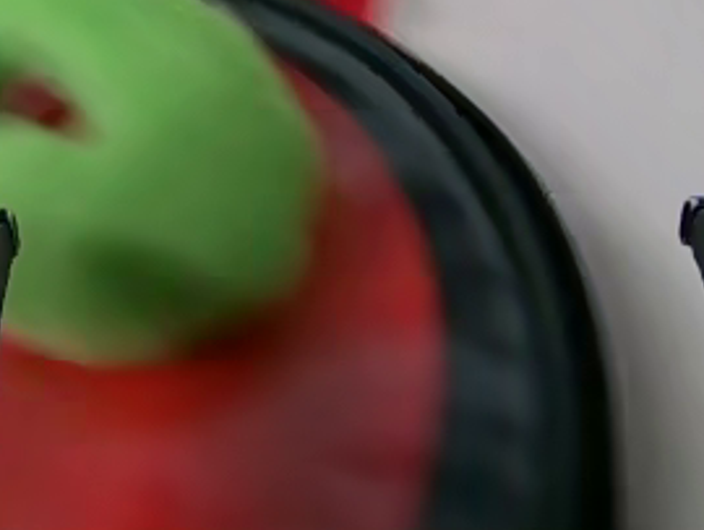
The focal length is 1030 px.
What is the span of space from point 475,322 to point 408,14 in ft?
0.226

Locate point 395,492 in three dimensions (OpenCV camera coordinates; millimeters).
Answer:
(4, 24, 116)

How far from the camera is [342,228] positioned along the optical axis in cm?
13.5

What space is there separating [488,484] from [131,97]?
5.9 centimetres

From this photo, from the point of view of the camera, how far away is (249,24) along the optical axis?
0.520 ft

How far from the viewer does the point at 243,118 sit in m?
0.125

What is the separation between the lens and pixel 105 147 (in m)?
0.116

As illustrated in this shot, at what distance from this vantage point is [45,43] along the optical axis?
0.399 feet

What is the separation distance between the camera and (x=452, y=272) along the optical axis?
12.9 cm

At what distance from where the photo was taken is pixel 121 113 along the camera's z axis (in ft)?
0.385

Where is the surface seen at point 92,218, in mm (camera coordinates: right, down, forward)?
(-29, -5, 115)

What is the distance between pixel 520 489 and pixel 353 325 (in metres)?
0.027

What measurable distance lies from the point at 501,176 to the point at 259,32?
0.047 m

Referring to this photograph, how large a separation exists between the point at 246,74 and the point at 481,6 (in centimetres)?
6.0

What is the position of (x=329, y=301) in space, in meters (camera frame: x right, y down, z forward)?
(-0.003, 0.004, 0.130)

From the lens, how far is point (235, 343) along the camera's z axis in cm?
12.8

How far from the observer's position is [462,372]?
12.2cm
